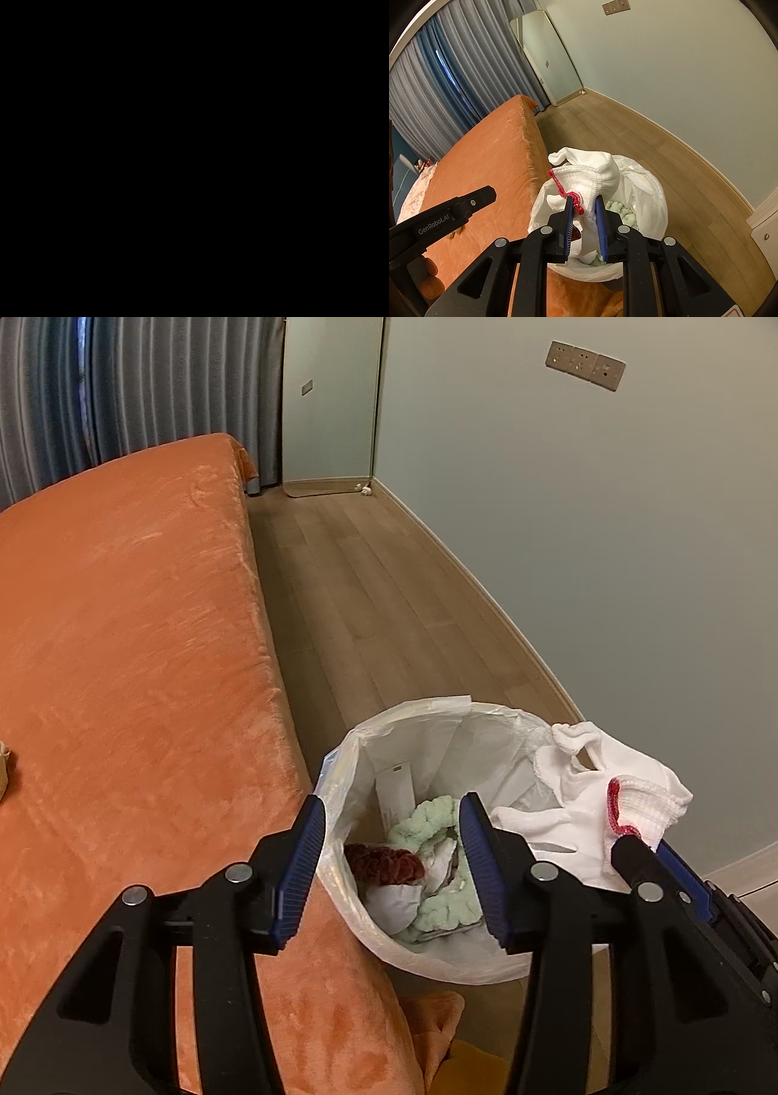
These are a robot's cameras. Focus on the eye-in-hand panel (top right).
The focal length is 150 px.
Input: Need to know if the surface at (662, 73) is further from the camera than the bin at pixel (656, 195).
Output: Yes
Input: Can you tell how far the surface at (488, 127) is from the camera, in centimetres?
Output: Roughly 95.6 cm
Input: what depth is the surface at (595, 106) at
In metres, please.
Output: Roughly 1.553 m
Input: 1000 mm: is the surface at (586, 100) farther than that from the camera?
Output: Yes
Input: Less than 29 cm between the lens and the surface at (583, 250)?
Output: Yes
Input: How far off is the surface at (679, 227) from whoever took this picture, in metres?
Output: Roughly 0.588 m
